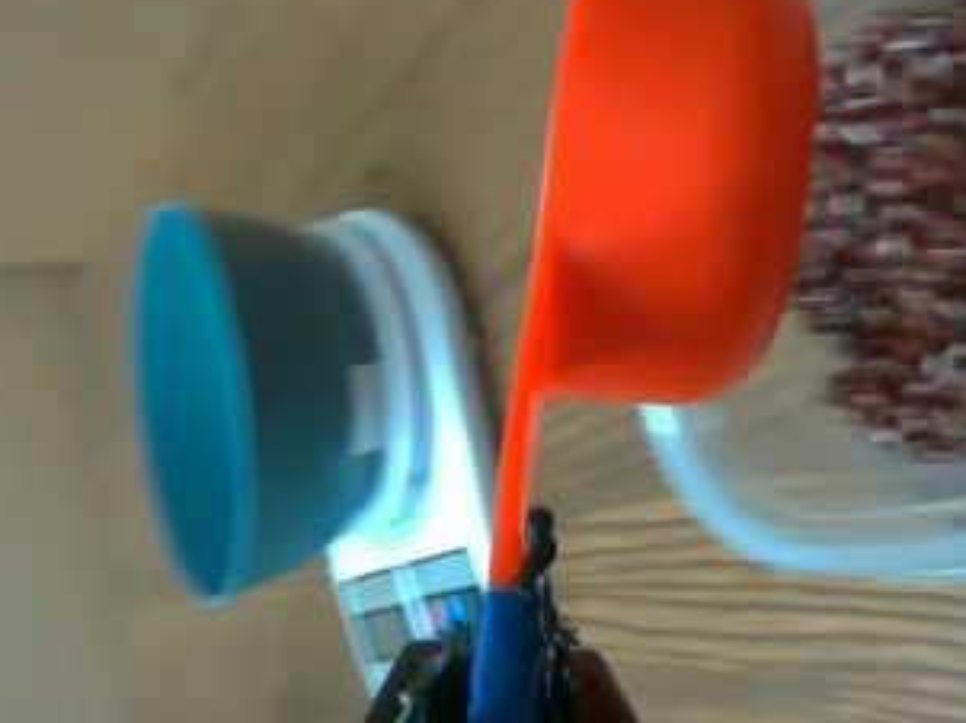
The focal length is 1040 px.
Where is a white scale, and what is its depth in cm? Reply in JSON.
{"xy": [411, 545], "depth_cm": 44.4}
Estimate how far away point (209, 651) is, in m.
0.803
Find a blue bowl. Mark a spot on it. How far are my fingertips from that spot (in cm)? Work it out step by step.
Where the fingertips would meet: pixel (533, 703), depth: about 9.5 cm
Blue bowl: pixel (247, 311), depth: about 37.3 cm
Forward = object depth - fingertip depth = 37.3 - 9.5 = 27.8 cm
Right of the fingertips: about -10.3 cm
Down from the fingertips: about -3.8 cm
Straight-line distance = sqrt(forward^2 + right^2 + down^2) = sqrt(27.8^2 + (-10.3)^2 + (-3.8)^2) = 29.9 cm
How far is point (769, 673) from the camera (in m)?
0.303
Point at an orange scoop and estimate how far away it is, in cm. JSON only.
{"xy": [682, 107], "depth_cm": 11.6}
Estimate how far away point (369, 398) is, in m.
0.404
